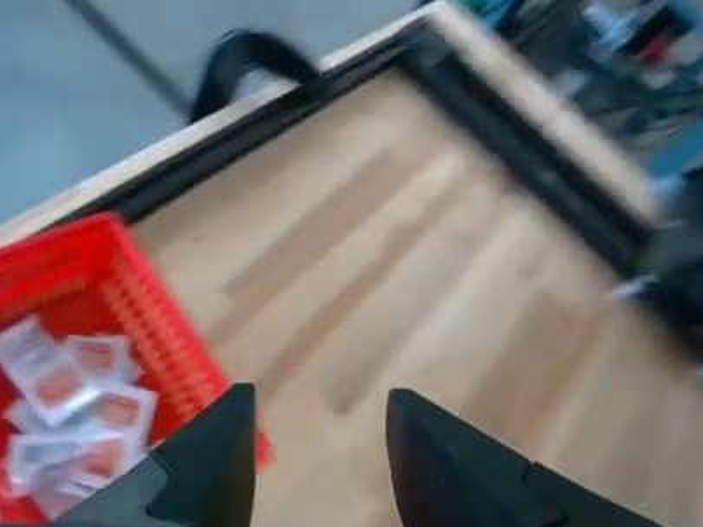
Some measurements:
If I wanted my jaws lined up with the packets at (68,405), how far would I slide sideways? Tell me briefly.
0.12 metres to the left, roughly.
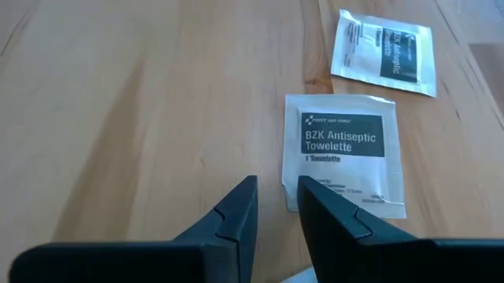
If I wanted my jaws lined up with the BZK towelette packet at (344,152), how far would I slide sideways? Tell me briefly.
0.03 metres to the right, roughly.
